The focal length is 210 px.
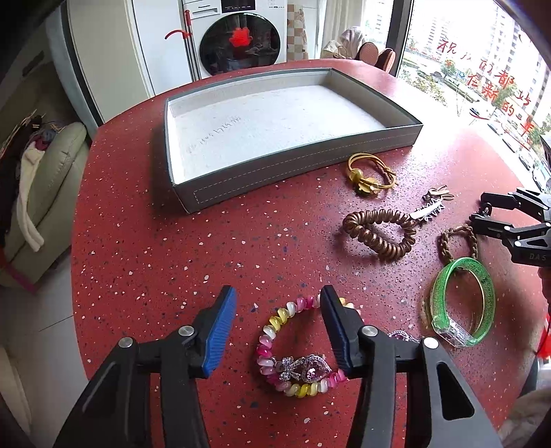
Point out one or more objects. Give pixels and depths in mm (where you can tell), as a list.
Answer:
- washing machine [241, 38]
- grey tray [296, 162]: 169 mm

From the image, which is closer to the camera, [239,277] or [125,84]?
[239,277]

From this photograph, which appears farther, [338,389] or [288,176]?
[288,176]

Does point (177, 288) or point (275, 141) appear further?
point (275, 141)

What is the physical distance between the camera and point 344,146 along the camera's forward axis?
17.7 centimetres

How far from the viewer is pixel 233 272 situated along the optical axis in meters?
0.144

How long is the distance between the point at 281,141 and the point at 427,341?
211mm

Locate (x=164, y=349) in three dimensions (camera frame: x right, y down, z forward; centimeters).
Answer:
(-4.2, 4.2, 6.2)

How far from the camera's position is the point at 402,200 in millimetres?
176

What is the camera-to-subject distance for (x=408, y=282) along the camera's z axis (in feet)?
0.449

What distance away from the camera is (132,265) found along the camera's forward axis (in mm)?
147

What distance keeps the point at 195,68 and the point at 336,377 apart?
4.038 feet

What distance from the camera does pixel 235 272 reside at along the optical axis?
0.144 meters

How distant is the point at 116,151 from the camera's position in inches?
9.21

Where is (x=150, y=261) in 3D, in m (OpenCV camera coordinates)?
(-0.102, 0.020, 0.149)

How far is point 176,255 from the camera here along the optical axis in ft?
0.495

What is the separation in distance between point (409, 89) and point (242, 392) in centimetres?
64.0

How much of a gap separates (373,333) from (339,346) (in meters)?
0.015
